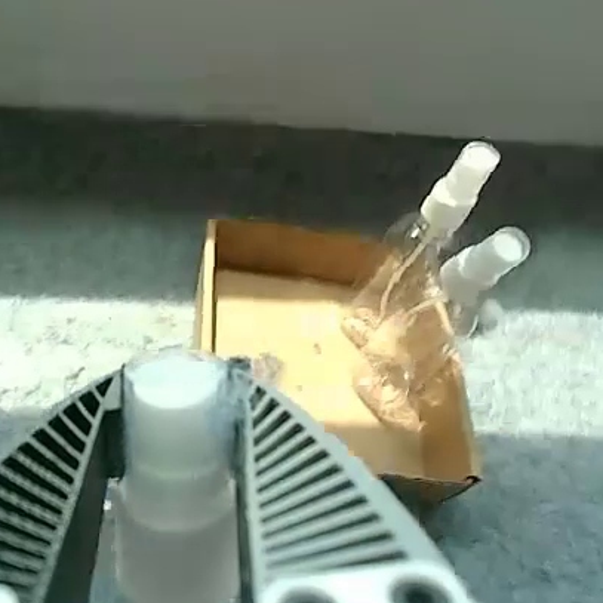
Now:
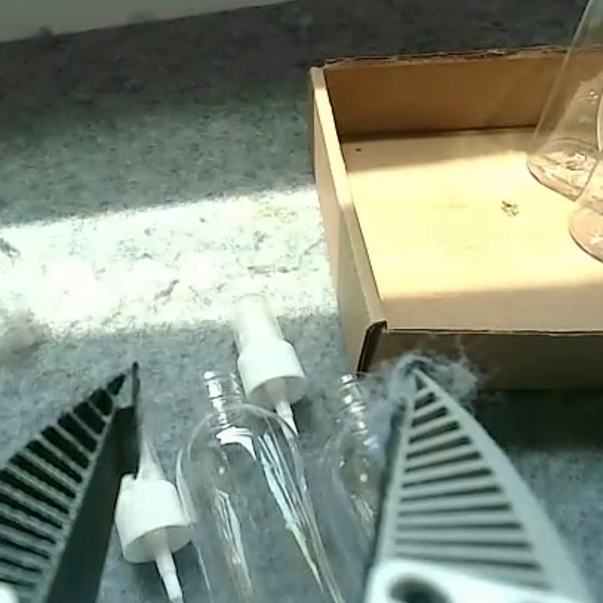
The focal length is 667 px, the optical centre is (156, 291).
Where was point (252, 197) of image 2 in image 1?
[149, 303]
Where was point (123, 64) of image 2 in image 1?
[70, 156]
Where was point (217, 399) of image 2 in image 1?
hidden
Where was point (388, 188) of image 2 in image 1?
[245, 317]
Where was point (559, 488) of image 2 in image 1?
hidden
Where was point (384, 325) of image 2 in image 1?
hidden
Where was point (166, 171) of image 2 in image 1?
[92, 265]
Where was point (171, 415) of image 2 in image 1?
hidden
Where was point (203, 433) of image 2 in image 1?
hidden
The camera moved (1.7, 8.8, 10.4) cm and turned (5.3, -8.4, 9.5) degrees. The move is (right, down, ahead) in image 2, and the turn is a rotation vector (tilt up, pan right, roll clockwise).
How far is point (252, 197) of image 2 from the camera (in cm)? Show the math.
In image 1: (149, 303)
Lens distortion: small
With the camera's turn undone = (149, 303) rotated by (-5.3, 8.4, -9.5) degrees = (255, 358)
Shift in y = 358 - 197 = 161 px
Pixels from centre = 358 - 291 = 67 px
Depth = (focal length * move down - pixels from centre * move ahead) / shift = (667 * 8.8 - 67 * 10.4) / 161 = (5869.6 - 696.8) / 161 = 5172.8 / 161 = 32.1 cm
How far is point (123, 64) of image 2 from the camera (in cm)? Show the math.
In image 1: (70, 156)
Lens distortion: small
With the camera's turn undone = (70, 156) rotated by (-5.3, 8.4, -9.5) degrees = (153, 228)
Shift in y = 228 - 64 = 164 px
Pixels from centre = 228 - 291 = -63 px
Depth = (focal length * move down - pixels from centre * move ahead) / shift = (667 * 8.8 - (-63) * 10.4) / 164 = (5869.6 - (-655.2)) / 164 = 6524.8 / 164 = 39.8 cm
